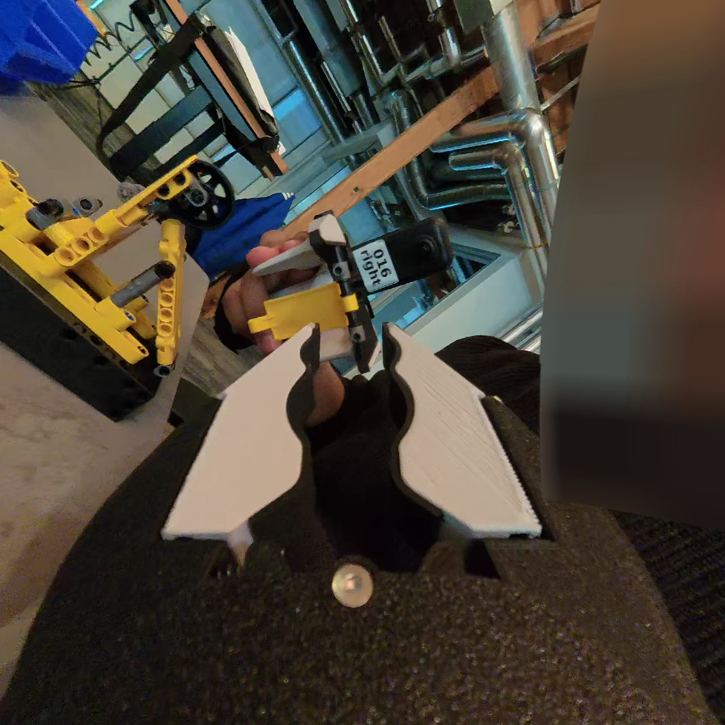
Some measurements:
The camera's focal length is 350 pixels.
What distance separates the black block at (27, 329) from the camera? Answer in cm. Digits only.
14.6
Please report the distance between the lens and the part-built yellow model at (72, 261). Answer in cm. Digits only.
14.1
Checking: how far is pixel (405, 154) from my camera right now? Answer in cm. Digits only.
268.2
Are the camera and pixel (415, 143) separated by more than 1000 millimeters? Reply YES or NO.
YES
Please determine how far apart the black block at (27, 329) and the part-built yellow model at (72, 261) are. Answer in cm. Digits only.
3.7
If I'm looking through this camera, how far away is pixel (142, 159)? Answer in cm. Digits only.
135.0
